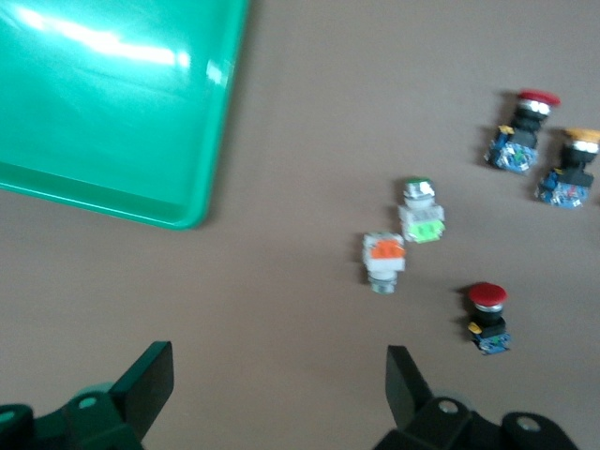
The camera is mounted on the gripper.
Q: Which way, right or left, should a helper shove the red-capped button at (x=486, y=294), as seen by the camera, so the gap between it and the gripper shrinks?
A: left
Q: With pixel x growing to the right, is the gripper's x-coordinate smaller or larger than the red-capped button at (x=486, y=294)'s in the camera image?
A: smaller
